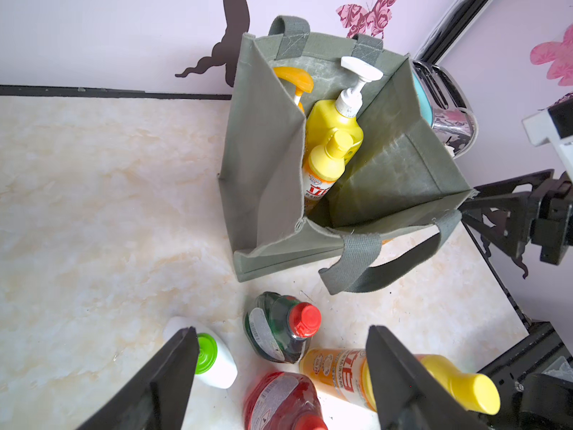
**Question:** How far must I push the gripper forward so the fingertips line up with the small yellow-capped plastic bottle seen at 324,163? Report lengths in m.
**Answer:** Around 0.250m forward.

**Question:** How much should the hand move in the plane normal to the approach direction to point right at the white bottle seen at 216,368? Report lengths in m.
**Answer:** Go 0.059m to the left and 0.138m down.

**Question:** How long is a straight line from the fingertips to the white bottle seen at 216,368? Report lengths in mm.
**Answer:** Approximately 167mm.

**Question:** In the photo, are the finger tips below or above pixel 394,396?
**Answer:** In the photo, the finger tips are above pixel 394,396.

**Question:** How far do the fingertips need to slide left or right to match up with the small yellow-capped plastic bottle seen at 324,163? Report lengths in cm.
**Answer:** Just about 5.9cm to the right.

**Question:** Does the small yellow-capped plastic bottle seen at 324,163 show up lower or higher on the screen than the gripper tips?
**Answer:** In the camera image, the small yellow-capped plastic bottle seen at 324,163 appears higher than the gripper tips.

